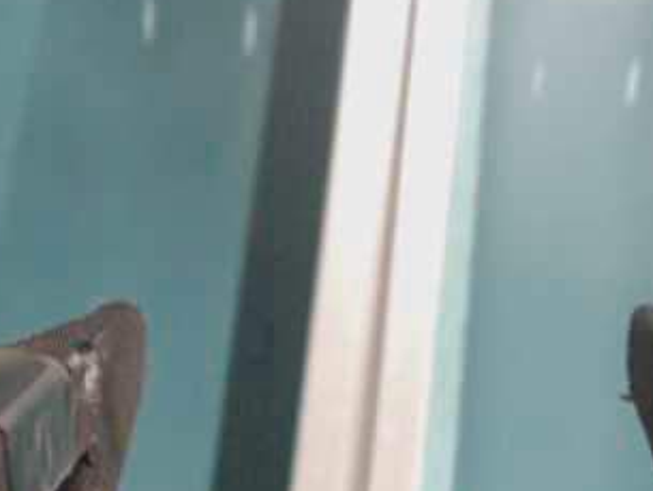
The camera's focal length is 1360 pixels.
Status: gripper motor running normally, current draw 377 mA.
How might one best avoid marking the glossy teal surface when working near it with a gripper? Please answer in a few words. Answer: Avoid scraping it with the fingertips.
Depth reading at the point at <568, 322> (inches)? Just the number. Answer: 15.4
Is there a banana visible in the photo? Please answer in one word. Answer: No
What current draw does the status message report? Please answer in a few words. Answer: 377 mA
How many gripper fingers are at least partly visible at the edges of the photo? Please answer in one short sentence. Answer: Two gripper fingers are partly visible.
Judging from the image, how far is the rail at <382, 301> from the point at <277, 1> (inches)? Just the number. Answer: 4.4
